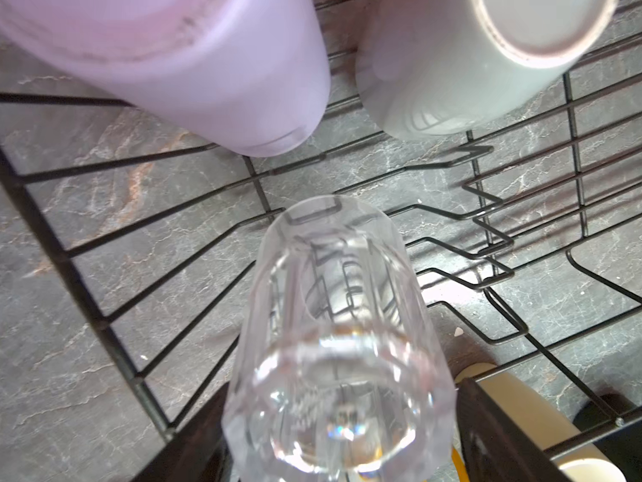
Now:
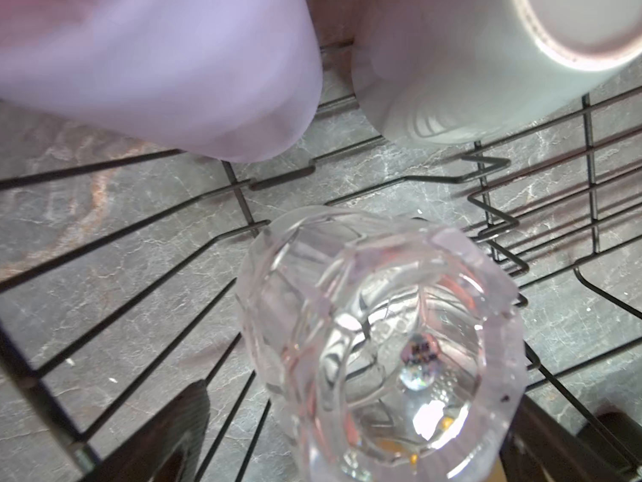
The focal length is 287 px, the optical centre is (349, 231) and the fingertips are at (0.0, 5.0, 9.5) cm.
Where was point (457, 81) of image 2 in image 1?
[442, 79]
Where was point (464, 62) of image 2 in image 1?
[446, 64]
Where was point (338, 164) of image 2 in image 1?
[344, 158]
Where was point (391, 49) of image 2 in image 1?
[388, 54]
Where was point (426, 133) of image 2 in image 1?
[422, 126]
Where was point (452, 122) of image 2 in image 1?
[444, 115]
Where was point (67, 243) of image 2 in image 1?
[106, 232]
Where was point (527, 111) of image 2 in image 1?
[501, 103]
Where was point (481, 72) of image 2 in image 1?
[459, 71]
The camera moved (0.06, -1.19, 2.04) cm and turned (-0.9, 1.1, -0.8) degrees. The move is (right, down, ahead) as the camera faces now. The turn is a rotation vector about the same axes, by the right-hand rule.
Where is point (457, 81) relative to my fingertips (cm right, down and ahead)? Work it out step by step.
In image 1: (442, 79)
Lens distortion: small
With the camera's turn undone = (442, 79) rotated by (0.9, -1.1, 0.8) degrees = (439, 75)
Shift in x = 439 - 457 = -18 px
Pixels from centre = 439 - 349 = 90 px
Depth = (focal length · move right - pixels from centre · move ahead) / shift = (287 · 0.06 - 90 · 2.04) / (-18) = (17.22 - 183.6) / (-18) = -166.38 / (-18) = 9.2 cm
Right of the camera ≈ 3.5 cm
Down from the camera ≈ -4.5 cm
Offset = (right, down, depth) - fingertips = (3.5, -4.5, 9.2) - (0.0, 5.0, 9.5) = (3.5, -9.5, -0.3) cm
Would closing now pinch that exact spot? no
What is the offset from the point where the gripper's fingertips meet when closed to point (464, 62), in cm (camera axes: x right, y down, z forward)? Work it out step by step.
In image 1: (446, 64)
Lens distortion: small
With the camera's turn undone = (446, 64) rotated by (0.9, -1.1, 0.8) degrees = (443, 60)
Shift in x = 443 - 464 = -21 px
Pixels from centre = 443 - 349 = 94 px
Depth = (focal length · move right - pixels from centre · move ahead) / shift = (287 · 0.06 - 94 · 2.04) / (-21) = (17.22 - 191.76) / (-21) = -174.54 / (-21) = 8.3 cm
Right of the camera ≈ 3.3 cm
Down from the camera ≈ -4.6 cm
Offset = (right, down, depth) - fingertips = (3.3, -4.6, 8.3) - (0.0, 5.0, 9.5) = (3.3, -9.6, -1.2) cm
Would closing now pinch that exact spot? no
